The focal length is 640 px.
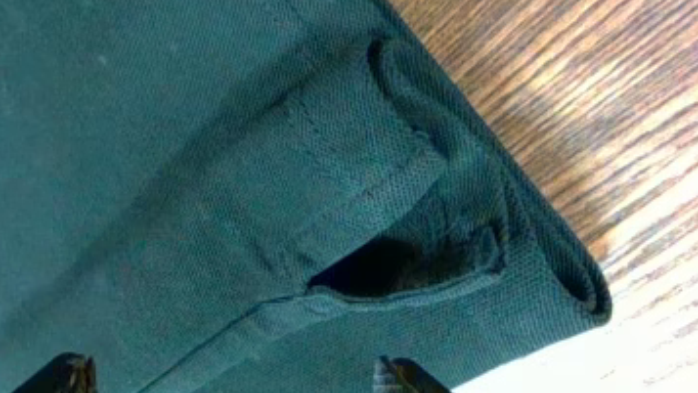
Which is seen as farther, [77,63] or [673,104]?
[77,63]

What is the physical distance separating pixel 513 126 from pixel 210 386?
11.6cm

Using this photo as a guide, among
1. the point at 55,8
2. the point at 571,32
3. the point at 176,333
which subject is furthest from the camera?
the point at 176,333

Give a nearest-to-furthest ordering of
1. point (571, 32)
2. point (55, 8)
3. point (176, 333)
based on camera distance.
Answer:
point (571, 32) < point (55, 8) < point (176, 333)

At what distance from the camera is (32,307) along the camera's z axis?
201 millimetres

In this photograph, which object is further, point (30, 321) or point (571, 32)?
point (30, 321)

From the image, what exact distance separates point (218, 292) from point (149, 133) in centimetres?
4.7

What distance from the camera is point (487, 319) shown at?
0.508ft

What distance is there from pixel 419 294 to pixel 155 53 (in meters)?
0.087

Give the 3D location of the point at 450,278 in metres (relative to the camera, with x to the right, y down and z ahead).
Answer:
(0.022, 0.018, 0.149)

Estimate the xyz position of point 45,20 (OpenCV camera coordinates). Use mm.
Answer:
(-82, -47, 158)

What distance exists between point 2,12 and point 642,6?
0.506 ft

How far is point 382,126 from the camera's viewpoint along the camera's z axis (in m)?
0.140

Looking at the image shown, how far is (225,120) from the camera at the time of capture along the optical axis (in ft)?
0.506

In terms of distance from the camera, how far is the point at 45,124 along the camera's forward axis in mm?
171

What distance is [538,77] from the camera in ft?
0.439

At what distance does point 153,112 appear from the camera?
160 mm

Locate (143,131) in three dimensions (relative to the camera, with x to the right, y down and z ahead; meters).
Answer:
(-0.055, -0.017, 0.163)

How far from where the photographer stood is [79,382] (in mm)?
88

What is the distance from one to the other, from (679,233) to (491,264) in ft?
0.117

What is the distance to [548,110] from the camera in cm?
13.6

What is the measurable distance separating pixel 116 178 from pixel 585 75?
119mm

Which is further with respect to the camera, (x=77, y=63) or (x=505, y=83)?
(x=77, y=63)
